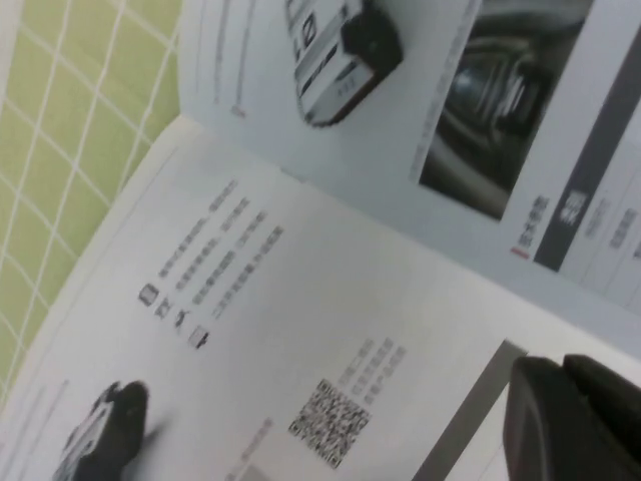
[INFO] real distance point <617, 389> to point <614, 23> (cm): 13.3
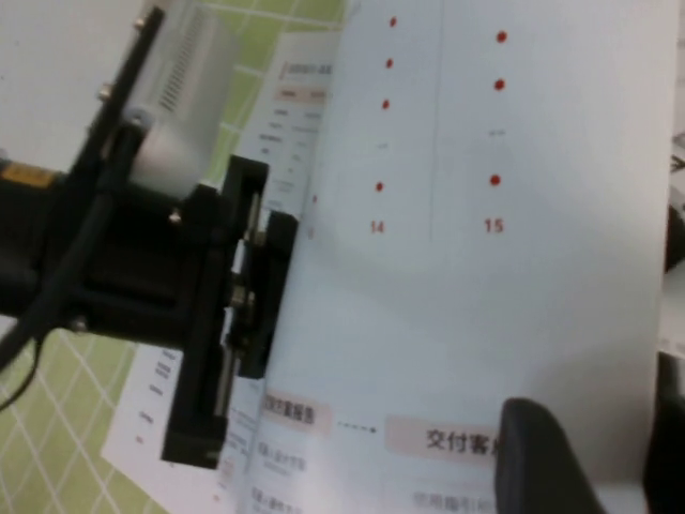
[INFO] real distance point <486, 125> to point <66, 348> (cm): 43.6
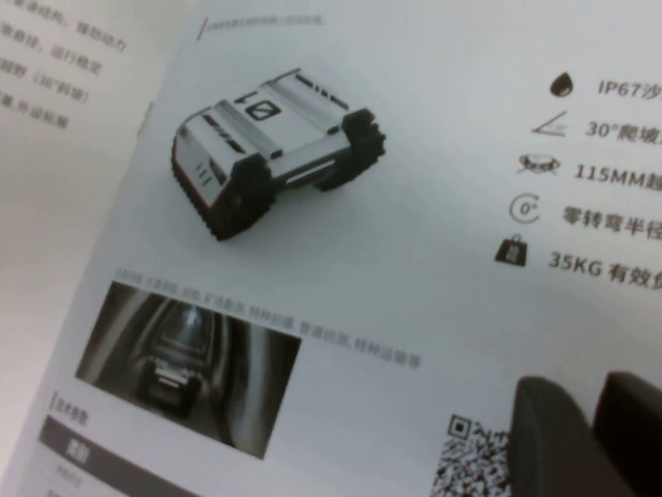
[INFO] real distance point <438, 416> to the QR code seen at <472, 466> (cm): 1.0
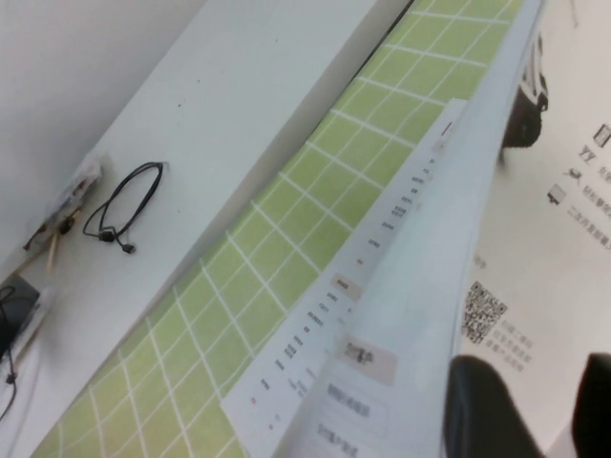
[INFO] real distance point <291, 21> to point <463, 33> (cm): 33.9
